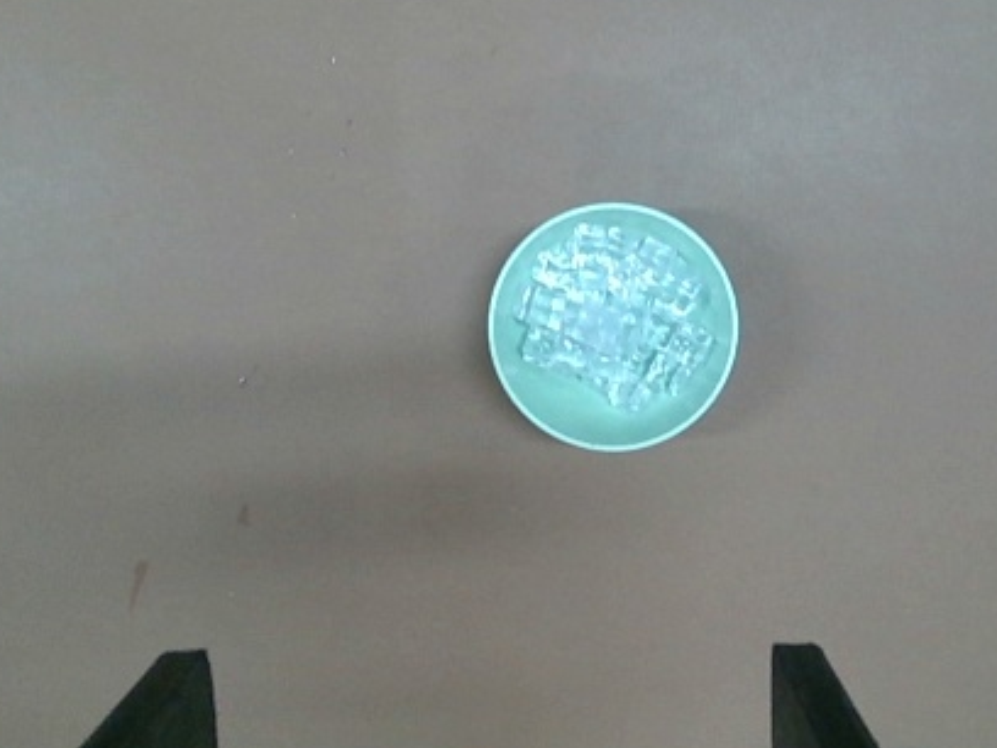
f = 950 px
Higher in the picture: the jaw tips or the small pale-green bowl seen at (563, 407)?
The small pale-green bowl seen at (563, 407) is higher in the picture.
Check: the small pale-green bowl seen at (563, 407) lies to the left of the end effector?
Nope
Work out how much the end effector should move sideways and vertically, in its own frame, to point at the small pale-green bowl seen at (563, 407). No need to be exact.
Shift 0.02 meters right and 0.03 meters down.
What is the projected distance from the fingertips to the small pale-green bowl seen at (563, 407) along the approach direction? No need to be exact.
0.37 meters in the pointing direction.
